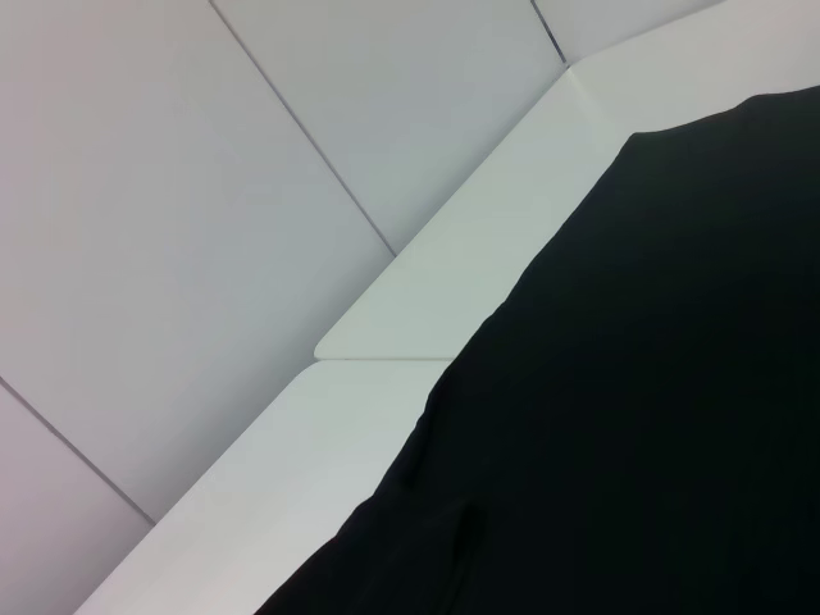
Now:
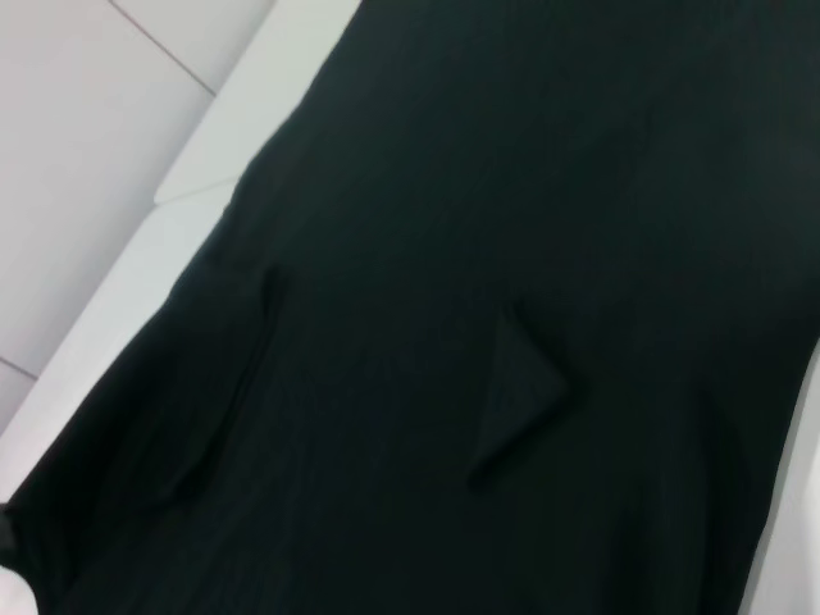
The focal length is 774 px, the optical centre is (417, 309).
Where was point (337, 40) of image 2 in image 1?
[550, 235]
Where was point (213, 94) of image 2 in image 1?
[394, 254]
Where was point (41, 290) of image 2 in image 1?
[179, 424]
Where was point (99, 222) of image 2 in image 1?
[253, 363]
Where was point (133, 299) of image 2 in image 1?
[278, 467]
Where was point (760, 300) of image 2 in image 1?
out of view
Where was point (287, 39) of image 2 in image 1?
[484, 216]
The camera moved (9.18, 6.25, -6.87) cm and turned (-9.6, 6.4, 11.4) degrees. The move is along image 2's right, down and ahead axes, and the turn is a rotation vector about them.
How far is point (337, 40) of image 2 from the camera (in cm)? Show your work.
In image 1: (550, 235)
Lens distortion: small
Corrected for the turn = (550, 235) rotated by (9.6, -6.4, -11.4) degrees = (435, 86)
Shift in x = 435 - 337 = 98 px
Pixels from centre = 435 - 417 = 18 px
Depth = (focal length × move right - pixels from centre × move ahead) / shift = (774 × 9.18 - 18 × (-6.87)) / 98 = (7105.32 - (-123.66)) / 98 = 7228.98 / 98 = 73.8 cm
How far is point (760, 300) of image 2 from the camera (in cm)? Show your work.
In image 1: out of view, so can't triangulate
Depth ≈ 26.7 cm
